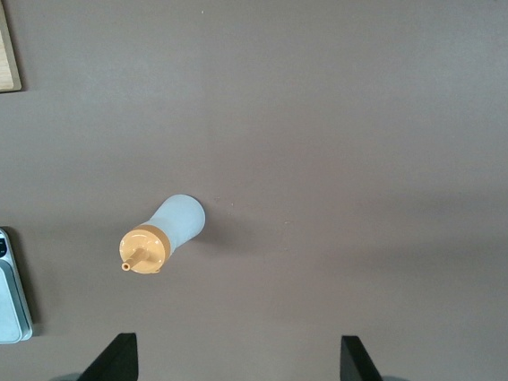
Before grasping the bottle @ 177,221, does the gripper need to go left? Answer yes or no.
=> yes
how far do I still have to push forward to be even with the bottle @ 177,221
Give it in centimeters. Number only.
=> 29.1
